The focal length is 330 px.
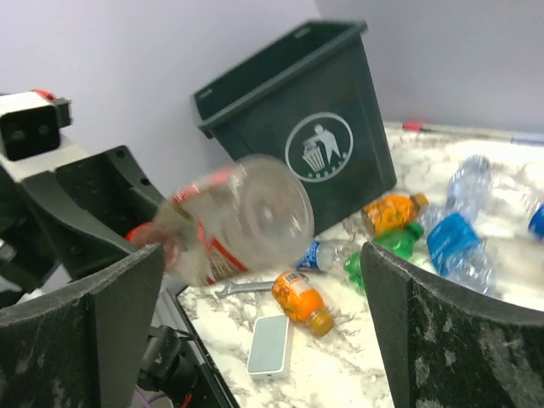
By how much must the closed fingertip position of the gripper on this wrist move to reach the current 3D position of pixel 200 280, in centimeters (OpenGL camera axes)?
(-3.8, -2.4, -4.9)

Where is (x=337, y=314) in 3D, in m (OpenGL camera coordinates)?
(0.107, -0.184, -0.564)

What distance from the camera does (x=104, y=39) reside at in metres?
0.632

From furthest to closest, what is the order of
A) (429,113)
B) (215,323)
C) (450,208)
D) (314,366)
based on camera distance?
(429,113) > (215,323) > (450,208) > (314,366)

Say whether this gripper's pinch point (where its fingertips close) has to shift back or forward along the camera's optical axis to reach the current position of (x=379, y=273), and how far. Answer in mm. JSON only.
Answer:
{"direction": "back", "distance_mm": 28}

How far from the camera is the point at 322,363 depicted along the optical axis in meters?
0.515

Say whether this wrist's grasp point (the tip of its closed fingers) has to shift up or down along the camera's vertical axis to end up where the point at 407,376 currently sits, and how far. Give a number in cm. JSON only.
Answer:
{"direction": "down", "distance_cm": 3.0}

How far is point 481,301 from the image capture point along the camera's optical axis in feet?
0.260

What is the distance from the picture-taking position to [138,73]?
676 millimetres

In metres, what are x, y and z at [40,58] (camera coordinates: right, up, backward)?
(-0.424, 0.268, -0.596)

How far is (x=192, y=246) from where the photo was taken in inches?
7.56

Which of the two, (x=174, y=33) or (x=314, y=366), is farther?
(x=174, y=33)

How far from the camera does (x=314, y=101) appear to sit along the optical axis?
0.552 meters

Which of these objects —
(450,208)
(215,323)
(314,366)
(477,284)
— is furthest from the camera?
(215,323)

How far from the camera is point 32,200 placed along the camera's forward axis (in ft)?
0.749

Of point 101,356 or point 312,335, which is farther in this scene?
point 312,335

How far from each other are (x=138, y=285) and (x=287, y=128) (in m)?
0.477

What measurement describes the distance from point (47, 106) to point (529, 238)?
625 mm

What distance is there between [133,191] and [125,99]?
491 millimetres

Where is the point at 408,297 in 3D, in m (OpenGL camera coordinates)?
(0.038, -0.026, -0.094)

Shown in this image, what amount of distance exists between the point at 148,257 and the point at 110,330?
0.034 meters

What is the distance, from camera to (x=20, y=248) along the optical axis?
32.0cm

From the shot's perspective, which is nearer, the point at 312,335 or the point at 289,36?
the point at 312,335

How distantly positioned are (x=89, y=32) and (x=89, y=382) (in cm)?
71.5

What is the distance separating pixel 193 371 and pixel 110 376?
1.802 feet

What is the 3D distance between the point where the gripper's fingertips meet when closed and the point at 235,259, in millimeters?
30

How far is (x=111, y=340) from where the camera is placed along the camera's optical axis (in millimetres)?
101
